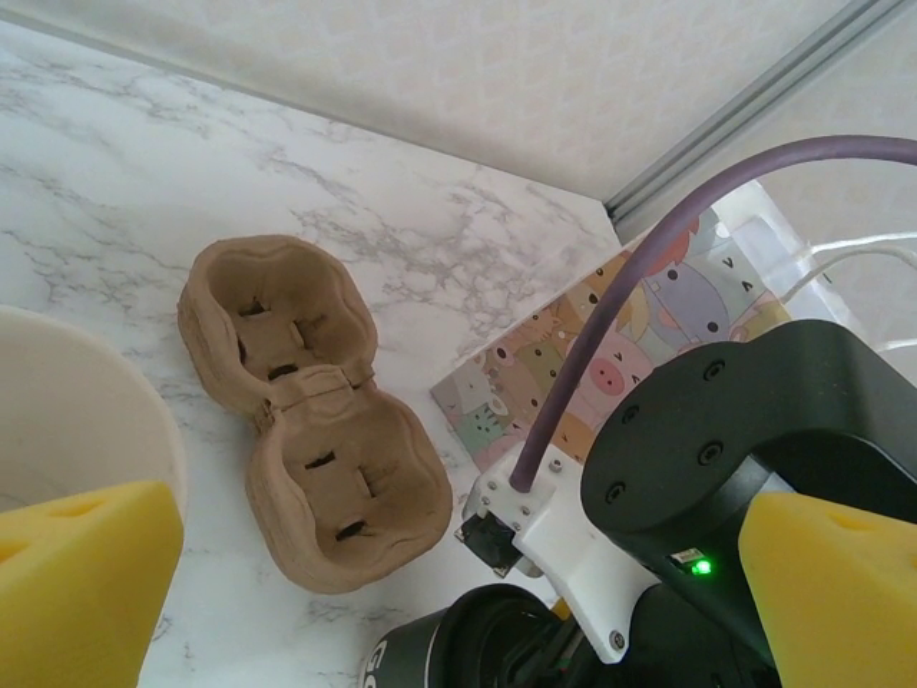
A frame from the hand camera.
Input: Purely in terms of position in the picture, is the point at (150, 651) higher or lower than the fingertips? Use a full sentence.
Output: In the picture, the point at (150, 651) appears lower than the fingertips.
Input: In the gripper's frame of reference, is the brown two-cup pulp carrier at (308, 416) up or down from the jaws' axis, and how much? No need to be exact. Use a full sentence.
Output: In the tool frame, the vertical correction needed to align with the brown two-cup pulp carrier at (308, 416) is 0.12 meters down.
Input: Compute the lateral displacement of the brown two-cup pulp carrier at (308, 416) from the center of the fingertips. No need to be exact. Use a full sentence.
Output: To be in line with the brown two-cup pulp carrier at (308, 416), the fingertips should slide 0.09 meters left.
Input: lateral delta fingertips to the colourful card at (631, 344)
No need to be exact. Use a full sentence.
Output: Lining my fingers up with the colourful card at (631, 344) takes a sideways move of 0.10 meters right.
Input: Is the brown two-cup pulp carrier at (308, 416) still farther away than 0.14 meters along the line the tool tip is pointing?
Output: yes
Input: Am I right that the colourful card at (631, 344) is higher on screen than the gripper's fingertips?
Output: Yes.
